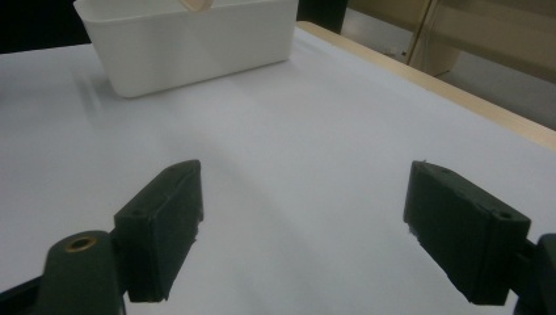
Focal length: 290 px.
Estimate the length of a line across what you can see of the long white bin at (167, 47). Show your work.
Physical span ~ 25.7 cm
Opposite edges: (95, 48), (290, 48)
Apparent span = 290 - 95 = 195 px
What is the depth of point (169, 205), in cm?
7.0
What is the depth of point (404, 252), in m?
0.215
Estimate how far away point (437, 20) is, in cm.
152.5
